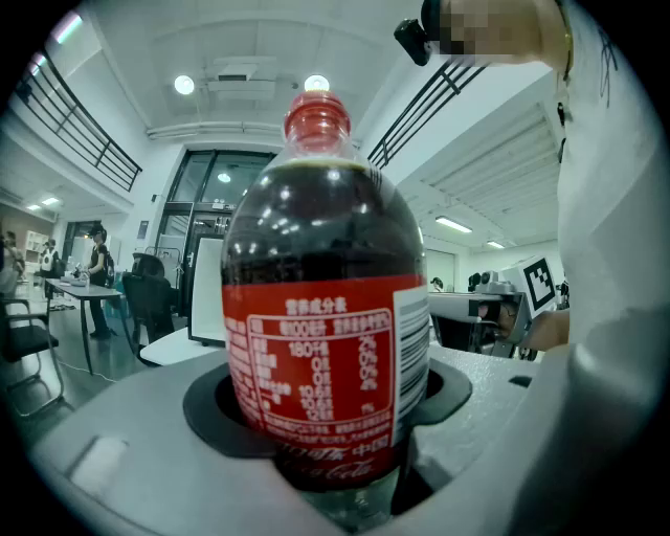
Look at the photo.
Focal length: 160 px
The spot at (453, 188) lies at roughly 7 feet from the camera.
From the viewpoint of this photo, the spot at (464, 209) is 9 feet away.
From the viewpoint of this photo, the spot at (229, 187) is 10 feet away.
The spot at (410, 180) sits 6 feet from the camera.
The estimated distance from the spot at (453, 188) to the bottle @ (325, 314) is 10 feet.
